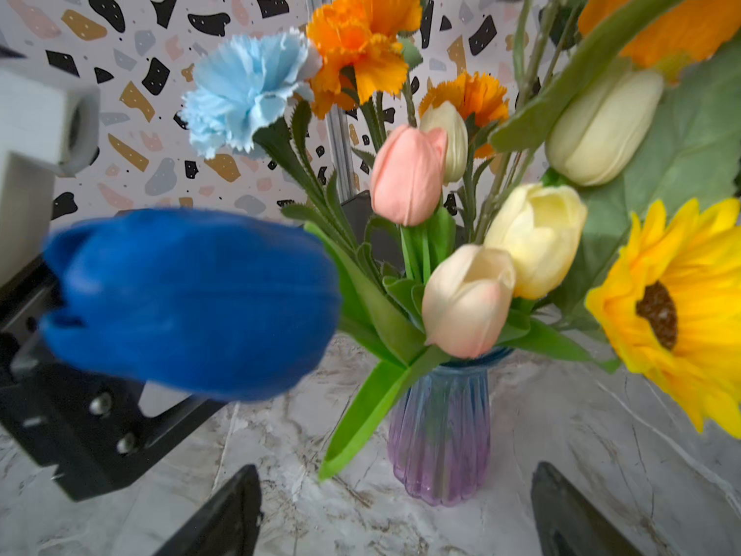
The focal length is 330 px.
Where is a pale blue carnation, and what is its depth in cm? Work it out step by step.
Location: (252, 74)
Opposite edges: (194, 148), (299, 31)
Apparent span = √((299 - 194)² + (148 - 31)²) = 157 px
Real span ≈ 6.1 cm
Distance = focal length × real span / apparent span = 330 × 6.1 / 157 = 12.8 cm
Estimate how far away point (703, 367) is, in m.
0.12
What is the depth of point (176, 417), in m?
0.14
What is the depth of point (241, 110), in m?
0.13
